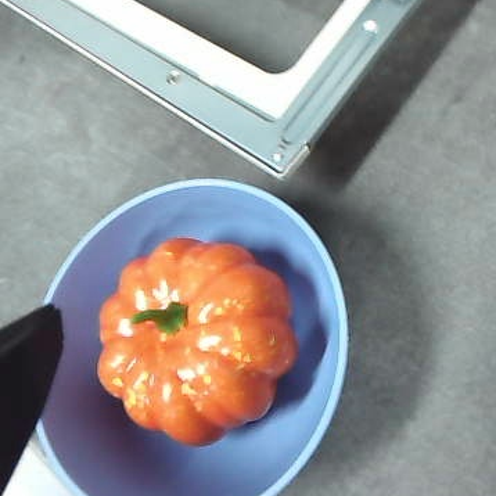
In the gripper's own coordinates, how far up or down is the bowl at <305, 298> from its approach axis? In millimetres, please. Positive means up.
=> -85
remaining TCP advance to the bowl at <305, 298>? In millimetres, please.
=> 142
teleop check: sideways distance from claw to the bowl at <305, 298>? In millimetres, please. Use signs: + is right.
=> 7
